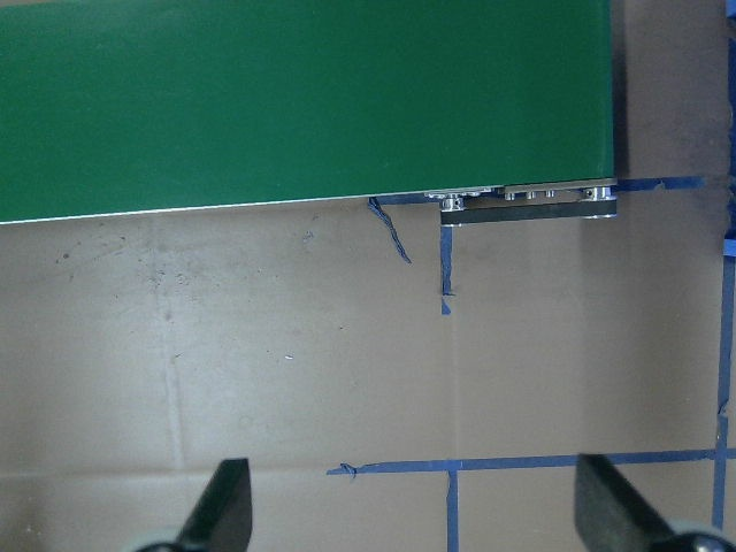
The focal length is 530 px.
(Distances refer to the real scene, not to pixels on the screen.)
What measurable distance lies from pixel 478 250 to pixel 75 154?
319mm

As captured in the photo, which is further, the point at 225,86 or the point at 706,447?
the point at 706,447

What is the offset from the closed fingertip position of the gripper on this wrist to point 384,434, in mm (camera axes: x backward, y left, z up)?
(-318, -1, -84)

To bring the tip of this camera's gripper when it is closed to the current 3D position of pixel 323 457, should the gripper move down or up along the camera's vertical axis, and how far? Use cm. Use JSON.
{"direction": "down", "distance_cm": 10.6}

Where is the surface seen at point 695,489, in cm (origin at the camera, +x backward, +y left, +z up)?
(-47.6, -29.0, -19.1)

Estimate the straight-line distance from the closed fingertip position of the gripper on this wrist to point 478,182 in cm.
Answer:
25.7

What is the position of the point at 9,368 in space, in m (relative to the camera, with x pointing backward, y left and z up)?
(-0.480, 0.325, -0.083)

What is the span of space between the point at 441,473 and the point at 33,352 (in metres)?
0.381

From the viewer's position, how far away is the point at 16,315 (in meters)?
0.473

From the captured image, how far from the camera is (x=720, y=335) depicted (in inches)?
18.02

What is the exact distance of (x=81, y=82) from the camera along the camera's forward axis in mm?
378

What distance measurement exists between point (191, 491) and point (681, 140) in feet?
1.717

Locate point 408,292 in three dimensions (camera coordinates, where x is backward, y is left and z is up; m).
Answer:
(-0.461, -0.033, -0.014)

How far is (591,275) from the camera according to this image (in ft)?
1.491

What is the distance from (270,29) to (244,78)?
38 millimetres

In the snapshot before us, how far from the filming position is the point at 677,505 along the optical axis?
47.8 centimetres

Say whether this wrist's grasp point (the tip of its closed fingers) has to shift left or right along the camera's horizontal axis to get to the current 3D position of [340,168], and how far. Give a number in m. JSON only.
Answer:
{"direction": "left", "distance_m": 0.033}

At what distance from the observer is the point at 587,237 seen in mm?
450

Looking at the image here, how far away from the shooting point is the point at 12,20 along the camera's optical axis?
0.374 metres

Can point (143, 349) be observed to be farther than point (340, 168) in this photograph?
Yes

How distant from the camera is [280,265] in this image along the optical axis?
461mm

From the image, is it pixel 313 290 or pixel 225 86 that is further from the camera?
pixel 313 290

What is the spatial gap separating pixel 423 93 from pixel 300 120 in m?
0.088

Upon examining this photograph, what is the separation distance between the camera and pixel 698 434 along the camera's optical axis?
1.539 ft

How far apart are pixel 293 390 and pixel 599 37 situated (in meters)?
0.364
